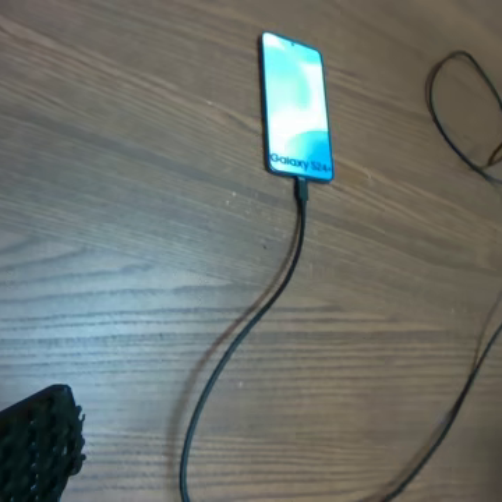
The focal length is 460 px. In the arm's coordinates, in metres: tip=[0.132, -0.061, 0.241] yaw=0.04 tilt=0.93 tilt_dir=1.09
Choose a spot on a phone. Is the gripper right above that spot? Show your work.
Phone: at (293, 92)
Where the gripper would land: (79, 399)
Offset right in the picture ≈ 0.157 m
Offset up in the picture ≈ 0.298 m
Picture right, in the arm's axes = (cos(yaw), sin(yaw)) = (cos(0.04), sin(0.04)) = (0.999, 0.040)
Picture up, in the arm's axes = (-sin(yaw), cos(yaw)) = (-0.040, 0.999)
Move = offset right · picture right + offset up · picture up = 0.157 · (0.999, 0.040) + 0.298 · (-0.040, 0.999) = (0.145, 0.304) m
Target = tip + move = (0.132, -0.061) + (0.145, 0.304) = (0.277, 0.243) m
Distance to move = √(0.145² + 0.304²) = 0.337 m
Lined up (within 0.02 m)? 0.337 ≥ 0.02, so no
